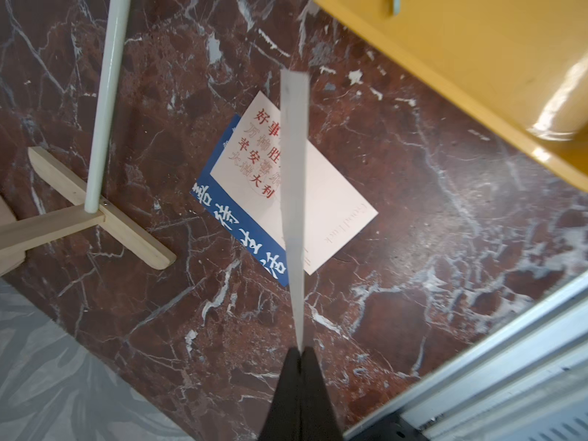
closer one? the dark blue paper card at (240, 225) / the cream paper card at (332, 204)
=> The cream paper card is in front.
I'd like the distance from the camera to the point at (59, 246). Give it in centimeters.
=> 38.7 centimeters, roughly.
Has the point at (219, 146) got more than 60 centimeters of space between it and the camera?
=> Nope.
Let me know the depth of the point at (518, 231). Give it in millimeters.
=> The depth is 184 millimeters.
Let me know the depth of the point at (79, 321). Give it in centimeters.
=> I'd estimate 44.3 centimeters.
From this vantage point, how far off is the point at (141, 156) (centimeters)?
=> The point at (141, 156) sits about 27.9 centimeters away.
